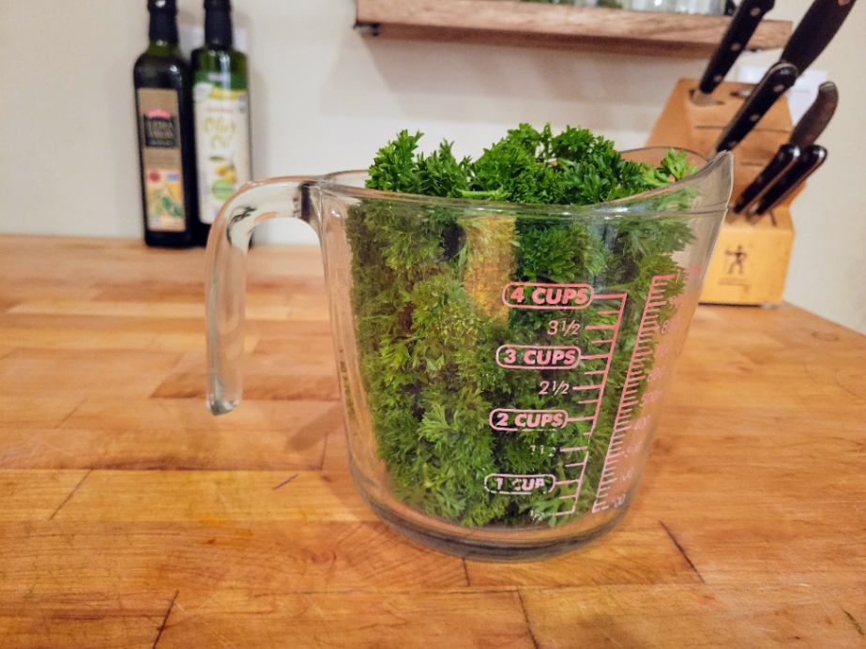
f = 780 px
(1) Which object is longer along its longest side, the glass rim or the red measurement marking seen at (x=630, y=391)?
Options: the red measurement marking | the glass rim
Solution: the glass rim
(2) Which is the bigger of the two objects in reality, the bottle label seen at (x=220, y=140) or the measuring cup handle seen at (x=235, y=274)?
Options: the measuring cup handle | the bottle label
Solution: the bottle label
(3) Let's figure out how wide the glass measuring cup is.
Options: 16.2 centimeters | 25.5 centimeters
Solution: 16.2 centimeters
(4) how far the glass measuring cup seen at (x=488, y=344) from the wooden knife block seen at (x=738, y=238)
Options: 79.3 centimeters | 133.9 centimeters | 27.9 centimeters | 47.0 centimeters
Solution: 47.0 centimeters
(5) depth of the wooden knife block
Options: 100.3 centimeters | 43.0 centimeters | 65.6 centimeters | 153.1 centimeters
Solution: 65.6 centimeters
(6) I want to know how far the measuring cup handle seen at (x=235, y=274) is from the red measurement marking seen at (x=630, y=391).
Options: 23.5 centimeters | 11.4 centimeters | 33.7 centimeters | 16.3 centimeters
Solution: 16.3 centimeters
